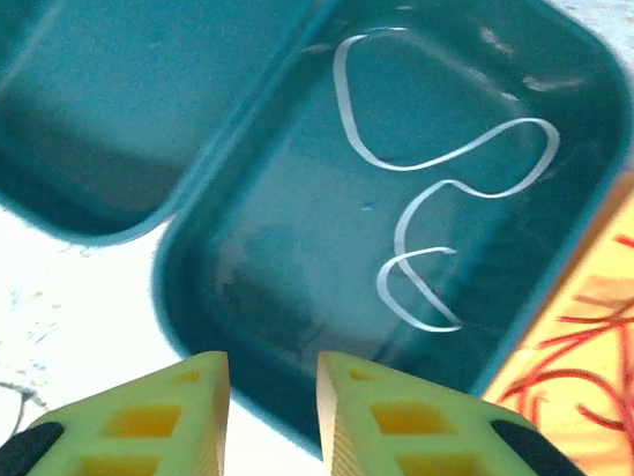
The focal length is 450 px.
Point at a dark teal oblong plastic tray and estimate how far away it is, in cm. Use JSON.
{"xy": [270, 259], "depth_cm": 27.1}
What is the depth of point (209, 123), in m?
0.278
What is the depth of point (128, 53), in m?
0.282
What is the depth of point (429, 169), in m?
0.276
